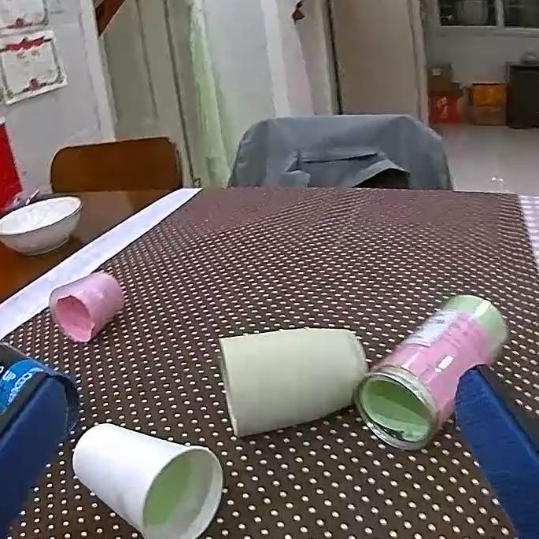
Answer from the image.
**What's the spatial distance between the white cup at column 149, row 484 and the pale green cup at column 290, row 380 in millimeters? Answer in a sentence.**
The vector from the white cup at column 149, row 484 to the pale green cup at column 290, row 380 has a length of 130 mm.

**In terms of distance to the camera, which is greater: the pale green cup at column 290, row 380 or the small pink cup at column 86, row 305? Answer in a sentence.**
Given the pale green cup at column 290, row 380 and the small pink cup at column 86, row 305, the farther one from the lens is the small pink cup.

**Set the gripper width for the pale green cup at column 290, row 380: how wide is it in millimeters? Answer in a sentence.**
The real-world width of the pale green cup at column 290, row 380 is close to 73 mm.

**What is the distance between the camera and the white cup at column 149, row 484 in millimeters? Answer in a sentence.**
In camera coordinates, the white cup at column 149, row 484 has a depth of 245 mm.

